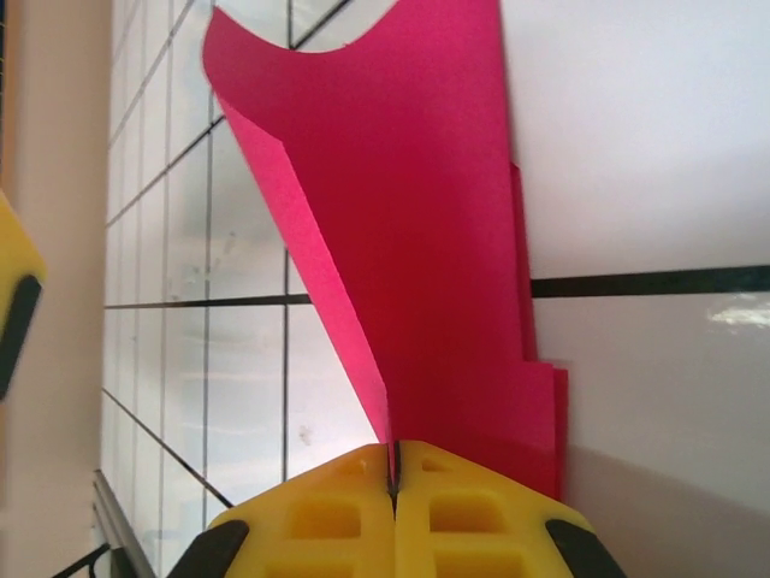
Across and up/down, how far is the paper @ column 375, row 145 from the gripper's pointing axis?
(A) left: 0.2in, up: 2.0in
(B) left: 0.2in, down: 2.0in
(A) left: 0.2in, up: 2.0in
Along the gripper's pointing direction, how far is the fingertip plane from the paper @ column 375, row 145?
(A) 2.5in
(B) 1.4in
(A) 2.5in
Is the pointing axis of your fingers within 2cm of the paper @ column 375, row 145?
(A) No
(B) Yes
(A) No
